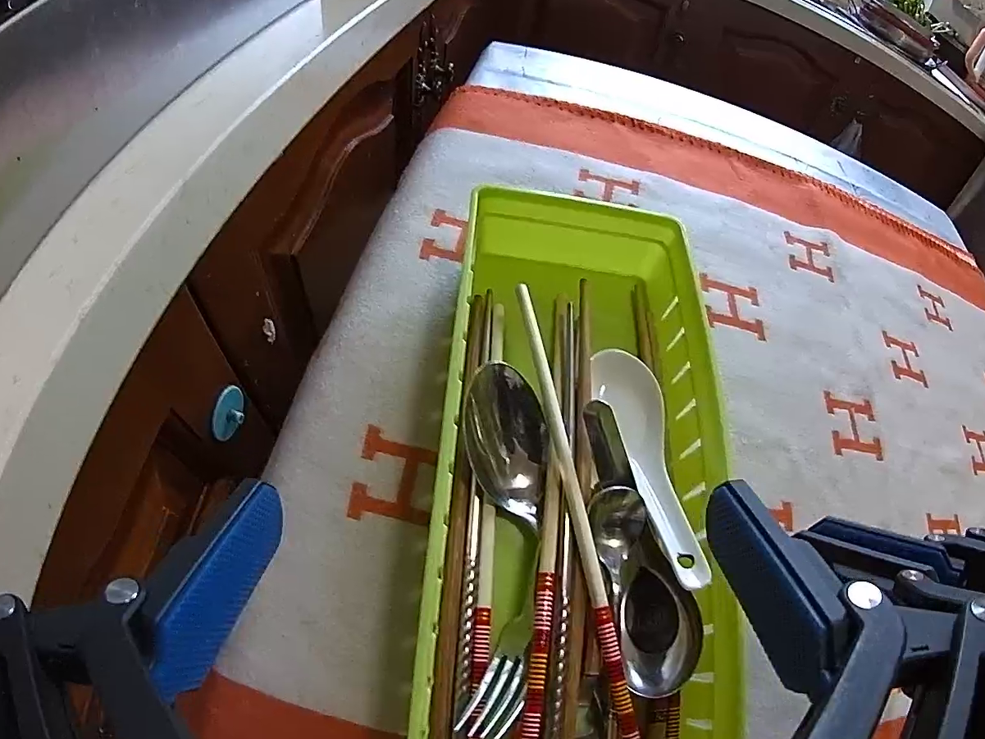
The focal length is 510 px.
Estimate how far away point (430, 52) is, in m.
0.50
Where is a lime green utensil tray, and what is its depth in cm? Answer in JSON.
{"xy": [547, 243], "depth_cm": 28.2}
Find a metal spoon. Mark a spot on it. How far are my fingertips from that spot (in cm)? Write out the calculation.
Where the fingertips would meet: pixel (486, 474), depth ≈ 13.1 cm
Metal spoon: pixel (501, 413), depth ≈ 20.8 cm
Forward = object depth - fingertip depth = 20.8 - 13.1 = 7.7 cm
Right of the fingertips ≈ 0.6 cm
Down from the fingertips ≈ -0.5 cm
Total distance = √(forward² + right² + down²) = √(7.7² + 0.6² + (-0.5)²) = 7.7 cm
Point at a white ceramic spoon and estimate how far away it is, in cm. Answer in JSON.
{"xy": [624, 383], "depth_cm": 23.8}
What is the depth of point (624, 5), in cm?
72.0
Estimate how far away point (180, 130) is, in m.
0.19
